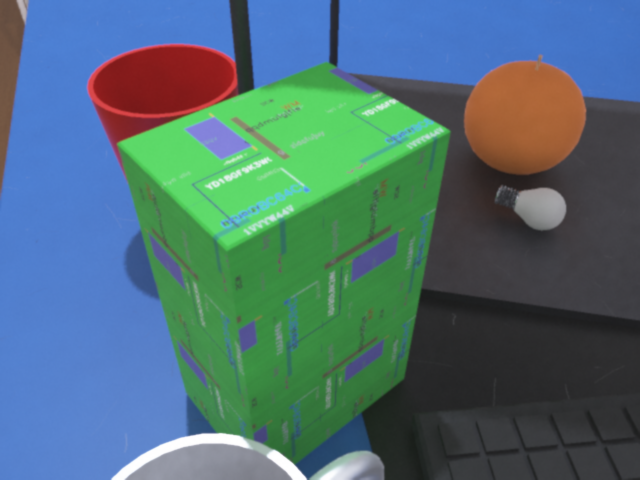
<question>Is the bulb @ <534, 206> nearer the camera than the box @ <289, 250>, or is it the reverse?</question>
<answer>The box.</answer>
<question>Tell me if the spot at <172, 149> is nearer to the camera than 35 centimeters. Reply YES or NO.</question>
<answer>YES.</answer>
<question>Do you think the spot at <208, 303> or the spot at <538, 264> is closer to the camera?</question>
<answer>The spot at <208, 303>.</answer>
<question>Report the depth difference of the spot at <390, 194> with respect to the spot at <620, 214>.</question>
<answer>About -20.5 centimeters.</answer>
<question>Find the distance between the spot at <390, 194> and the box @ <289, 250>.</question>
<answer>About 4.5 centimeters.</answer>
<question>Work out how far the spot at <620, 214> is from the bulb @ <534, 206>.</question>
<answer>About 7.7 centimeters.</answer>
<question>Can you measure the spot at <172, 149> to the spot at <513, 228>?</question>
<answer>About 27.2 centimeters.</answer>
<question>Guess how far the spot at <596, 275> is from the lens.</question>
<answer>About 37.0 centimeters.</answer>
